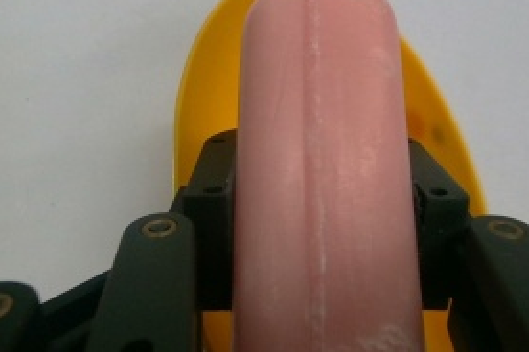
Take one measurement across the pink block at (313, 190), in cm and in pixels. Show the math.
Actual size ≈ 3.3 cm
Edge pixels: (235, 192), (408, 189)
Size in pixels = √((408 − 235)² + (192 − 189)²) = 173 px
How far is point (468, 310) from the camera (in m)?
0.076
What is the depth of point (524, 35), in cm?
18.1
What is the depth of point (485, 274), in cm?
6.7
